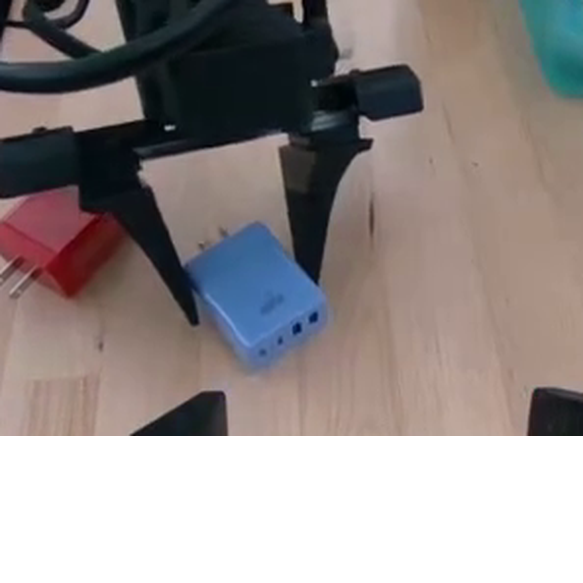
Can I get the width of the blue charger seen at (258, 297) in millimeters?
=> ~46 mm
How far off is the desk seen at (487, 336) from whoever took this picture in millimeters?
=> ~308 mm
